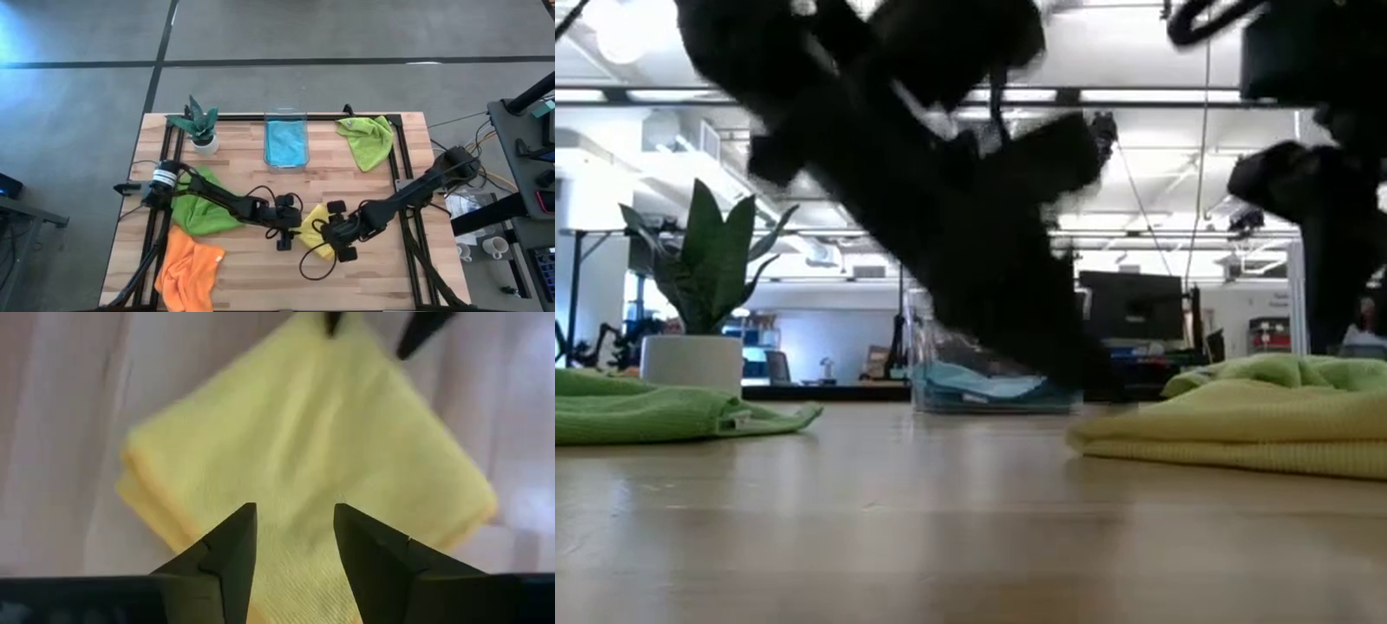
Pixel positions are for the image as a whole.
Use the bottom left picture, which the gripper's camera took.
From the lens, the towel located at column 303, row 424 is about 15.4cm away.
